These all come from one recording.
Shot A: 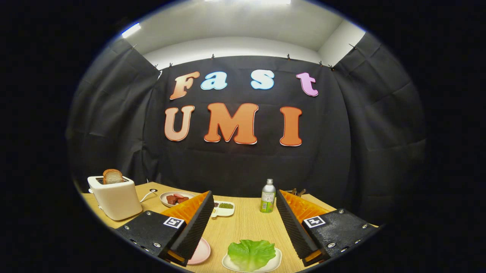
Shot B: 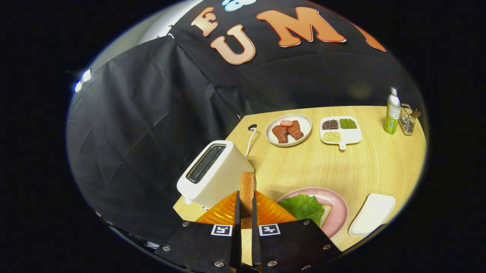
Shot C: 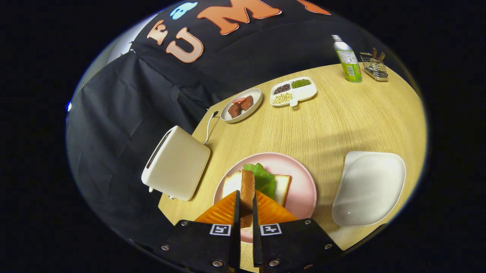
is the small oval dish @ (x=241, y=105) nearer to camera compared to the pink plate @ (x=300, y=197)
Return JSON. {"value": false}
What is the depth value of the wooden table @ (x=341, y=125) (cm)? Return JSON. {"value_cm": 20.7}
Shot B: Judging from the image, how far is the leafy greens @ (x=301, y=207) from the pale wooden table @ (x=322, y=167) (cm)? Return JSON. {"value_cm": 15.9}
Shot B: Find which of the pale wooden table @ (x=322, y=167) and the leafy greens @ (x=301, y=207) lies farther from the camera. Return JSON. {"value": "pale wooden table"}
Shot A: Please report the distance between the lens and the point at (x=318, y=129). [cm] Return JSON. {"value_cm": 81.7}
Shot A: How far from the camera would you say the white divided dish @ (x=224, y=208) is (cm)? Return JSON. {"value_cm": 48.9}
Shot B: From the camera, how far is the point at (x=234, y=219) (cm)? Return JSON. {"value_cm": 8.0}
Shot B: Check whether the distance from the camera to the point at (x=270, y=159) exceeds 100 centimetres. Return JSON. {"value": false}
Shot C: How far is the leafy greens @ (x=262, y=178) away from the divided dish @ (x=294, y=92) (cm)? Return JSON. {"value_cm": 32.1}
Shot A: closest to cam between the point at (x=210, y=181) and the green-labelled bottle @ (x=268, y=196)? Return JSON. {"value": "green-labelled bottle @ (x=268, y=196)"}
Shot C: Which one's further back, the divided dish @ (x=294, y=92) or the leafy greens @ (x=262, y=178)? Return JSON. {"value": "divided dish"}
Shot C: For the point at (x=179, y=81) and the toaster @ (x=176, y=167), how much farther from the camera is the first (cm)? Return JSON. {"value_cm": 57.4}
